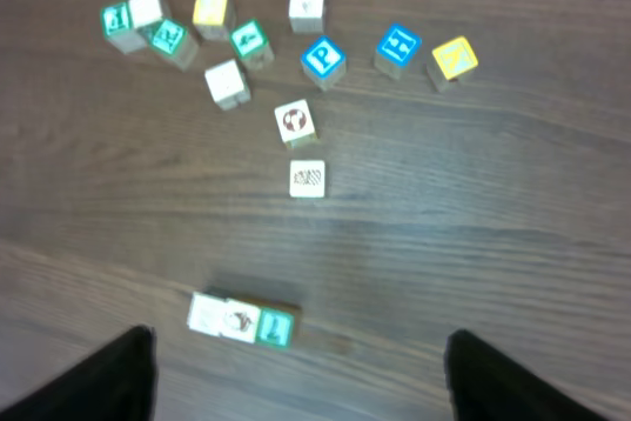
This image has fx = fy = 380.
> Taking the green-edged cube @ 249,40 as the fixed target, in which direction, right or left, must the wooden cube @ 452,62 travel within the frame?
Left.
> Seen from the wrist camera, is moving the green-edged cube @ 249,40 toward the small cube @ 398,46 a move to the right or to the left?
Right.
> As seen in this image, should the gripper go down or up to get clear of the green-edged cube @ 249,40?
Down.
